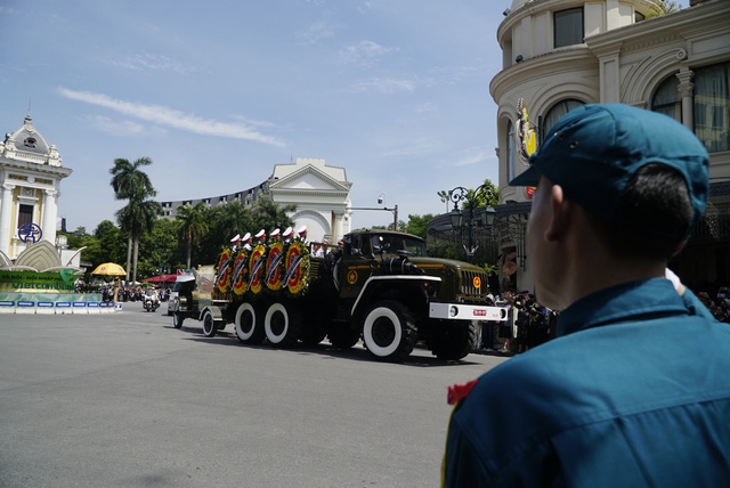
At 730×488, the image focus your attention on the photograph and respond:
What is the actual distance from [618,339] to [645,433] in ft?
0.53

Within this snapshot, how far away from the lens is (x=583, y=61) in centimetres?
2262

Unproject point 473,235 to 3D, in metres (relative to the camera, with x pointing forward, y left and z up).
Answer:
(23.89, -4.54, 0.36)

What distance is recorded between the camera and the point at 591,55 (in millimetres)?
22344

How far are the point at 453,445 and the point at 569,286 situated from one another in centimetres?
42

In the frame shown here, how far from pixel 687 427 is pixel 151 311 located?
38.6m

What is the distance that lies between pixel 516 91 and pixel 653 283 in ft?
83.1

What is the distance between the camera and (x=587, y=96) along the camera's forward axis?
22.6 m

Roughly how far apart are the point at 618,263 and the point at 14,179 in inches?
2816

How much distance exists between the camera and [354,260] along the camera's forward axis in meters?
13.5

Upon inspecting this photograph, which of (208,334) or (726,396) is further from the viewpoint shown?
(208,334)

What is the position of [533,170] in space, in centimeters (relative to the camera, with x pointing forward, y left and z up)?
(132, -39, 17)

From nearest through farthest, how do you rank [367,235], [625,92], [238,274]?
[367,235]
[238,274]
[625,92]

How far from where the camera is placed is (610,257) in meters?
1.15

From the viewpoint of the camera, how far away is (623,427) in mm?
957

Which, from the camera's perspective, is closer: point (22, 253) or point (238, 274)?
point (238, 274)

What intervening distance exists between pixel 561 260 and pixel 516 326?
15370 millimetres

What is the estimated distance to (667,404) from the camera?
0.98 metres

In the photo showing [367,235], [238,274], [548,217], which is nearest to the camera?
[548,217]

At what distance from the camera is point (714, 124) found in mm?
19391

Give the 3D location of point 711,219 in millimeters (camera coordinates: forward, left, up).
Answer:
(17266, -10435, 739)

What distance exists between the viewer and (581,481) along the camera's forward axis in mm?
932
